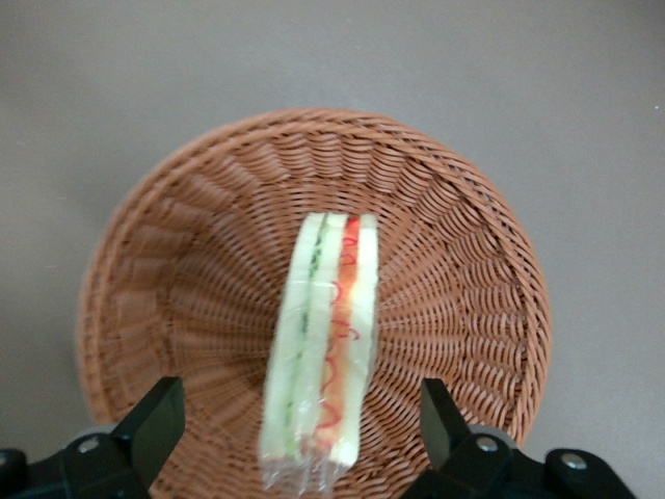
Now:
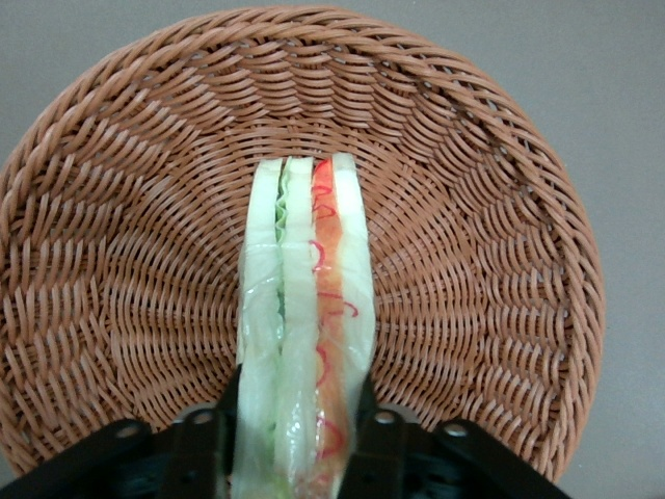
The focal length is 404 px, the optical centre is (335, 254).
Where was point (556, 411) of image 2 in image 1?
[509, 419]
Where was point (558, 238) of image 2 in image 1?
[522, 295]
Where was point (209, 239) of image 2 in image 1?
[258, 265]
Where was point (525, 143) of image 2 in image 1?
[506, 226]
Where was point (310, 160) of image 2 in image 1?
[344, 217]
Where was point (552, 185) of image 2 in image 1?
[522, 257]
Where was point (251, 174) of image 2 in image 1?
[298, 220]
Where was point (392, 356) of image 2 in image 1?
[392, 368]
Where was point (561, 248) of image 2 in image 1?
[524, 303]
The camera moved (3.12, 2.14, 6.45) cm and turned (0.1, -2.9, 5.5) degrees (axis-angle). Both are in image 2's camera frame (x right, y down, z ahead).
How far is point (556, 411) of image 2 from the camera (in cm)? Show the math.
In image 1: (509, 419)
Lens distortion: small
Without the rotation = (509, 419) rotated by (-0.1, 2.9, -5.5) degrees = (550, 405)
Parallax in x = 550 − 556 = -6 px, too small to triangulate
Depth by eye ≈ 19.1 cm
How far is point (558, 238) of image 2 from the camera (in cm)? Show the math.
In image 1: (522, 295)
Lens distortion: small
Without the rotation = (522, 295) rotated by (-0.1, 2.9, -5.5) degrees = (551, 277)
Parallax in y = 277 − 238 = 39 px
Pixels from centre = 277 − 254 = 23 px
Depth = (focal length × move down − pixels from centre × move ahead) / parallax = (404 × 2.14 − 23 × 6.45) / 39 = (864.56 − 148.35) / 39 = 716.21 / 39 = 18.4 cm
